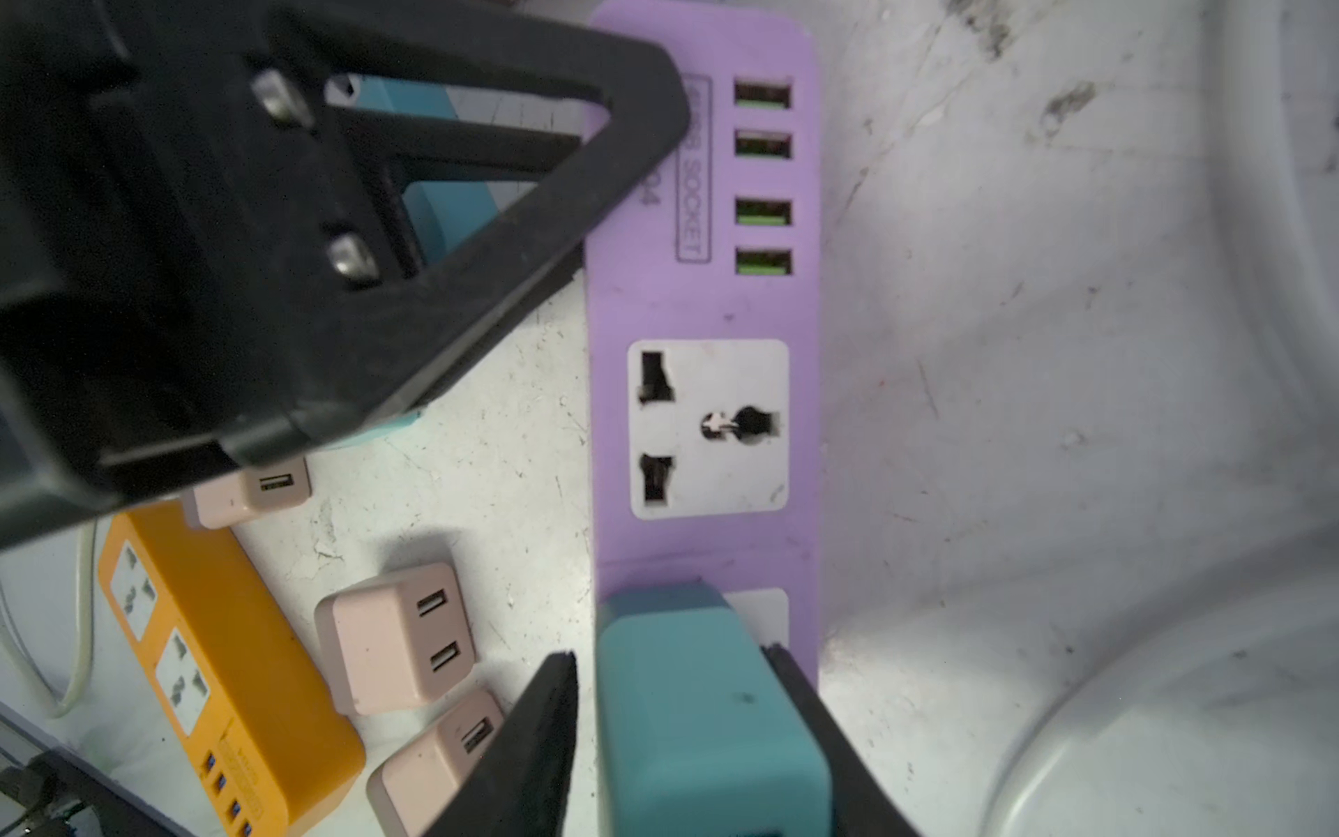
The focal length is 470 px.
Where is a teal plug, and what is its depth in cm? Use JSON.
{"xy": [707, 711], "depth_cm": 6.1}
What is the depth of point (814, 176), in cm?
9.6
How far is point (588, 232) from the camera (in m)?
0.084
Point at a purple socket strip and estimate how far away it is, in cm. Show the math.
Position in the image: (707, 325)
Endpoints: (587, 339), (818, 340)
Size in the image = sqrt((818 - 587)^2 + (340 - 339)^2) = 231 px
Physical size ≈ 4.7 cm
Distance from the camera = focal length * physical size / size in the image = 470 * 4.7 / 231 = 9.6 cm
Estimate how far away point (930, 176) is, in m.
0.113
